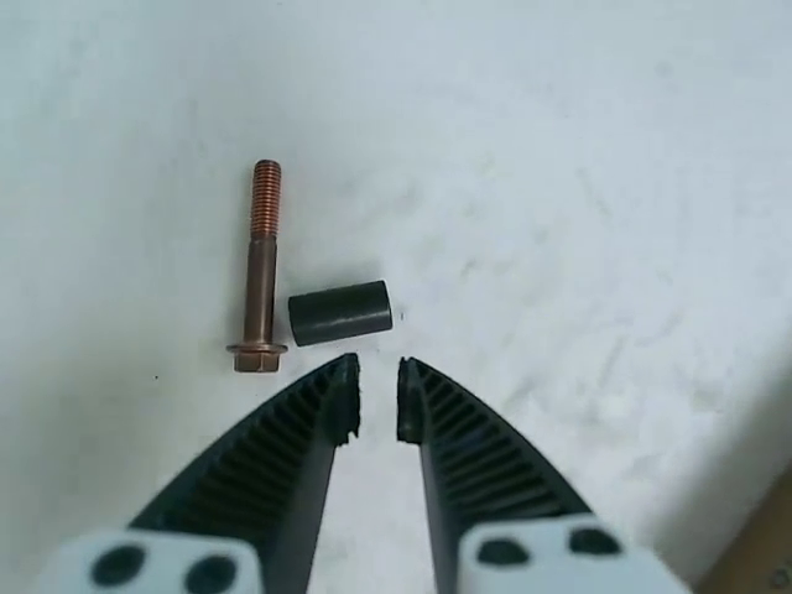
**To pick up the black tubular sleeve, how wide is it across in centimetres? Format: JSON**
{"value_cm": 1.8}

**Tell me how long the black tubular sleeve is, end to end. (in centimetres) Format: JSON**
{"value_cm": 3.5}

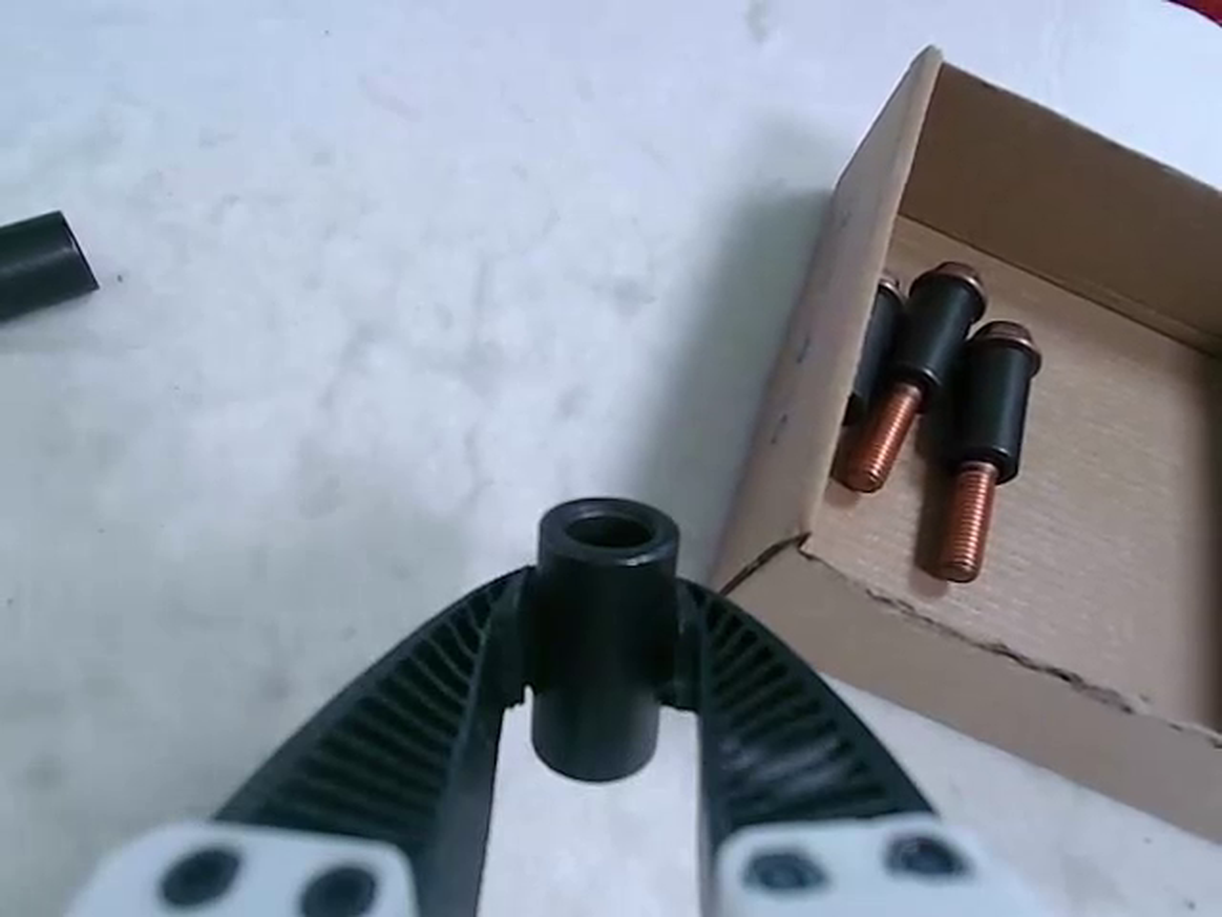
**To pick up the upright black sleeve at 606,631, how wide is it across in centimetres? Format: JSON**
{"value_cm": 2.2}

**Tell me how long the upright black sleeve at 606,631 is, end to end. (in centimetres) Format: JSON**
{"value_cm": 4.2}

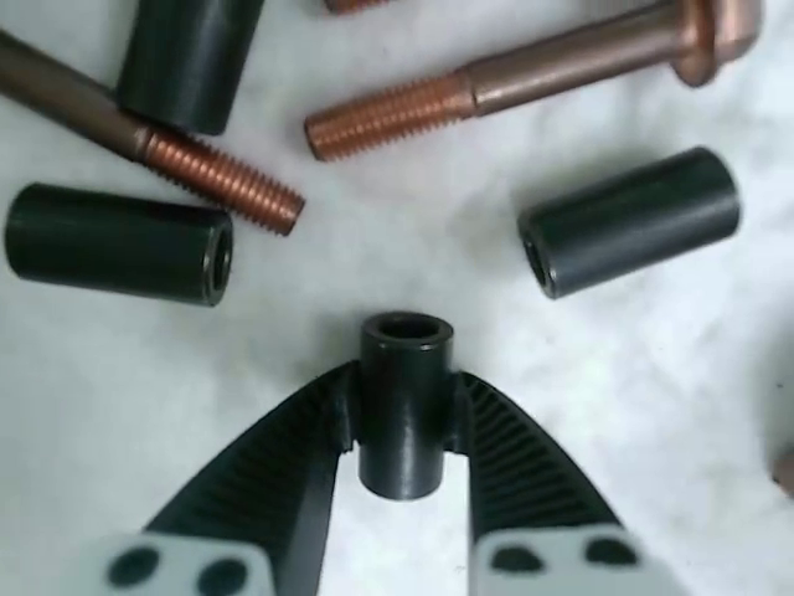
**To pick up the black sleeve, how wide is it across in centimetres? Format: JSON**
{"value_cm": 2.1}

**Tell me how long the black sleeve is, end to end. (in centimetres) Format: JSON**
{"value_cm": 4.4}

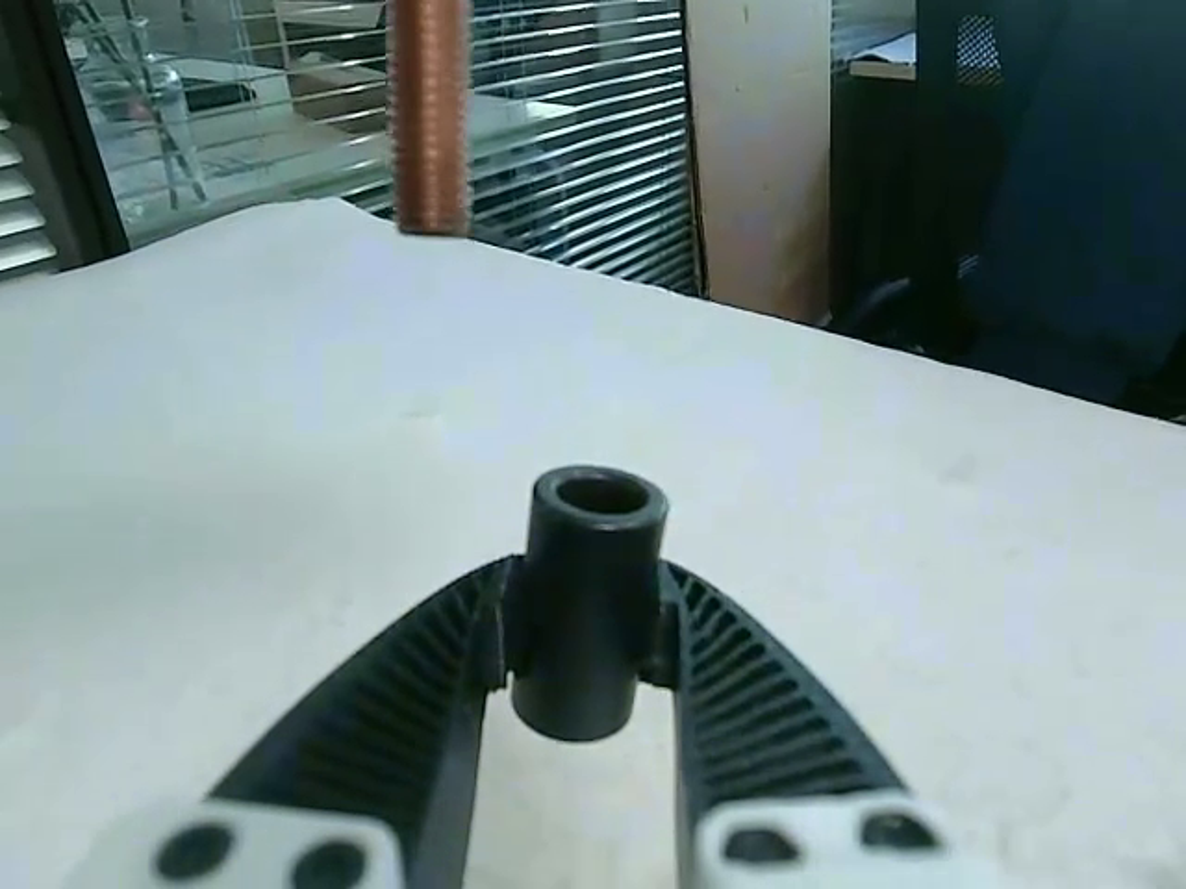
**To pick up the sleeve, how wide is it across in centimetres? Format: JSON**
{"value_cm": 2.3}

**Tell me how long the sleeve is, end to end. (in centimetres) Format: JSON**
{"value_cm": 4.3}

